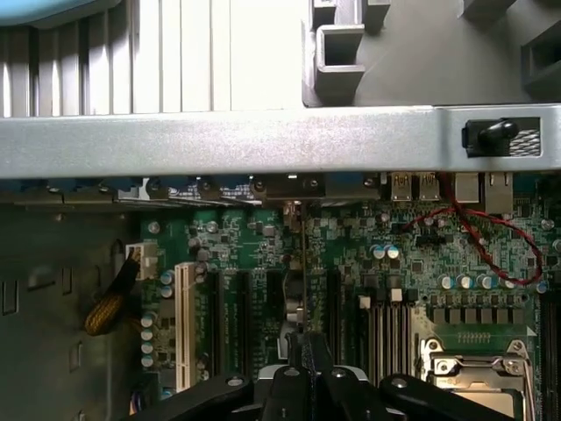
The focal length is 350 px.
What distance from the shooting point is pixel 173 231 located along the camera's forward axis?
245mm

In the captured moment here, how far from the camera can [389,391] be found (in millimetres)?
94

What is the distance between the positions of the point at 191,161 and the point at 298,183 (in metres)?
0.048

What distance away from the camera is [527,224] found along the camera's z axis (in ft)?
0.761

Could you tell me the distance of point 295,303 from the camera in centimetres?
17.8

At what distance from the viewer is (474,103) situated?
24.8cm

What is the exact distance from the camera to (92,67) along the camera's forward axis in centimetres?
26.6

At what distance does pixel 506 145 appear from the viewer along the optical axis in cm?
8.8

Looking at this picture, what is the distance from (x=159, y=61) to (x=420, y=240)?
233 millimetres

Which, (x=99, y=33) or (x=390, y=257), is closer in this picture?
(x=390, y=257)

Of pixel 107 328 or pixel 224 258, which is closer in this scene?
pixel 107 328

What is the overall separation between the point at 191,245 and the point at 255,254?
4.4 cm

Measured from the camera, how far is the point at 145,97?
0.865ft

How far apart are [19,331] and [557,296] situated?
0.308m

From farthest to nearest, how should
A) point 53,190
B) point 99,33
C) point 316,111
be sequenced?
point 99,33 → point 53,190 → point 316,111

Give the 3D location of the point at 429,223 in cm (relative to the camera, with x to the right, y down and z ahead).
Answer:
(9.8, 0.6, 22.3)

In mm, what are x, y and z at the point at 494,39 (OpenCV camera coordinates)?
(157, -128, 249)

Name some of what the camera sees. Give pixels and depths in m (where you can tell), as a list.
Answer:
- motherboard (421,290): 0.236 m
- gpu (302,273)
